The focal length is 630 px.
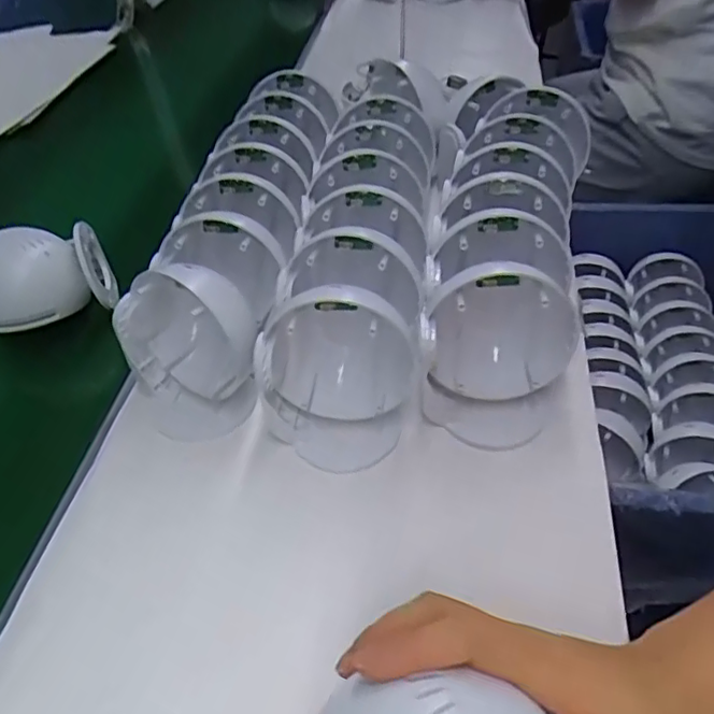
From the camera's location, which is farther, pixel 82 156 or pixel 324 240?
pixel 82 156

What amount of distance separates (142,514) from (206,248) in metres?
0.216

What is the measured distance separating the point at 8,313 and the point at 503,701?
0.516 m

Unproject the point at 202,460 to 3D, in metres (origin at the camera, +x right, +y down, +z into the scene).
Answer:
(-0.116, 0.078, 0.475)

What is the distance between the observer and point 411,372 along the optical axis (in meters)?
0.482

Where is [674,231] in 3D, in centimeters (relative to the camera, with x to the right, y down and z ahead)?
(45.7, -18.0, 90.7)

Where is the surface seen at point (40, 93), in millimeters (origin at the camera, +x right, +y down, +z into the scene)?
(-661, -551, 1315)

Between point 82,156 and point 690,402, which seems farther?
point 82,156

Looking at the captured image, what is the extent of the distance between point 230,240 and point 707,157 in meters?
0.846

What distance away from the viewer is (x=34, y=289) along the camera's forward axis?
0.558 metres

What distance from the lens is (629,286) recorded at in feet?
3.123

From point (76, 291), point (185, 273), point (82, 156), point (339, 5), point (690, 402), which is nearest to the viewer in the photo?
point (185, 273)

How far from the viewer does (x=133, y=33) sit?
126.7 centimetres

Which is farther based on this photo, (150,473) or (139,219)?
(139,219)

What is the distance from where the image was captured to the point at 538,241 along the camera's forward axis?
0.469 meters

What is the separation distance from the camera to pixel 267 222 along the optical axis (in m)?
0.553

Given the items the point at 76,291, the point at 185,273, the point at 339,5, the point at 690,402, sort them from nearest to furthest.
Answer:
the point at 185,273, the point at 76,291, the point at 690,402, the point at 339,5

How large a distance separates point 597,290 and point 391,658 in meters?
0.781

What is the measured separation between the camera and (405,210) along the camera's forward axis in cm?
51.0

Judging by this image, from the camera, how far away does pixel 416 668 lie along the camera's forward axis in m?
0.240

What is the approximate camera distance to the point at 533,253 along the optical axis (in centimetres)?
47.2

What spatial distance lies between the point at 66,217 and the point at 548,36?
1370mm

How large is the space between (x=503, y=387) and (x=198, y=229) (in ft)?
0.905
